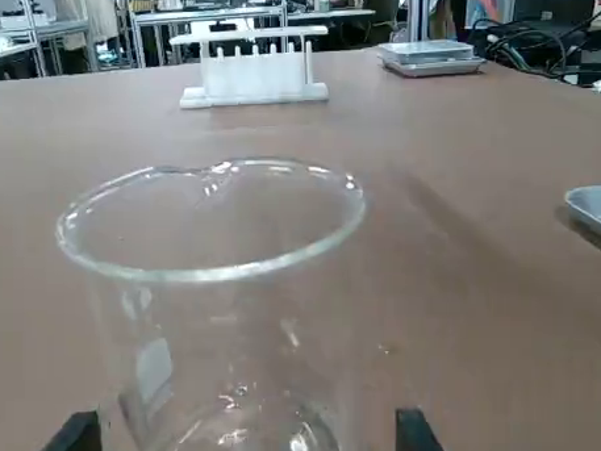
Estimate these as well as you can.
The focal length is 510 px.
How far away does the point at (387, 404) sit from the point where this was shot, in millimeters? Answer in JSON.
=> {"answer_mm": 196}
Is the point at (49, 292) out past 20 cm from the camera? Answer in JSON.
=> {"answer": true}
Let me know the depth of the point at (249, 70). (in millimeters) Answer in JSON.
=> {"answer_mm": 748}
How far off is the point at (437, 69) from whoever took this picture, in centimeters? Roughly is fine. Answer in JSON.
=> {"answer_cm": 88}
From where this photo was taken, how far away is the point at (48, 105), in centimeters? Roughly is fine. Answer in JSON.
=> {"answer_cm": 86}
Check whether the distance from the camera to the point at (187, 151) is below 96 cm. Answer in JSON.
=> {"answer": true}
